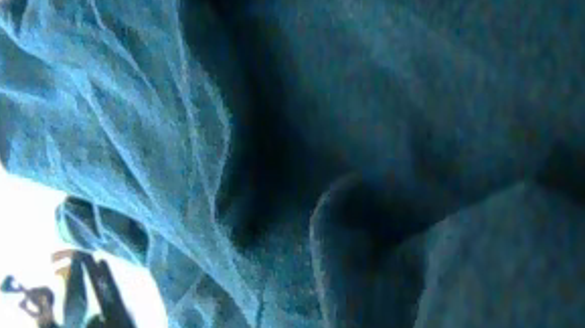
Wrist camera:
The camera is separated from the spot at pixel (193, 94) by 12.8 cm.
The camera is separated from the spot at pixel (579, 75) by 7.0 cm.
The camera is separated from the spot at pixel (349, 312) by 9.4 cm.
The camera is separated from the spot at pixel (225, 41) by 12.8 cm.
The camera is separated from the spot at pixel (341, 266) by 10.1 cm.
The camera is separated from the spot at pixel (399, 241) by 10.1 cm.
